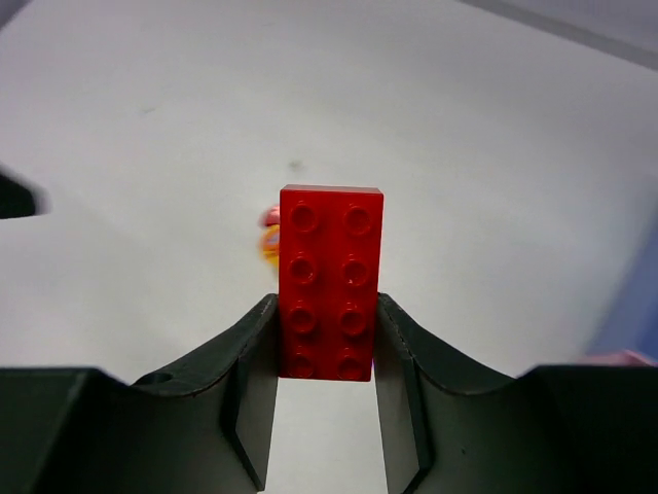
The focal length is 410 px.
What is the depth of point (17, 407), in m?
0.03
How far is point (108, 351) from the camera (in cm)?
36.8
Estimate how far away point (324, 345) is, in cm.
12.9
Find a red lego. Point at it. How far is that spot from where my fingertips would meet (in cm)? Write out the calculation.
Where the fingertips would meet: at (325, 302), depth ~ 14.9 cm
Red lego: at (330, 246), depth ~ 12.3 cm
Forward = object depth - fingertip depth = 12.3 - 14.9 = -2.6 cm
Right of the fingertips ~ 0.1 cm
Down from the fingertips ~ -2.0 cm
Distance = sqrt(forward**2 + right**2 + down**2) = sqrt((-2.6)**2 + 0.1**2 + (-2.0)**2) = 3.3 cm
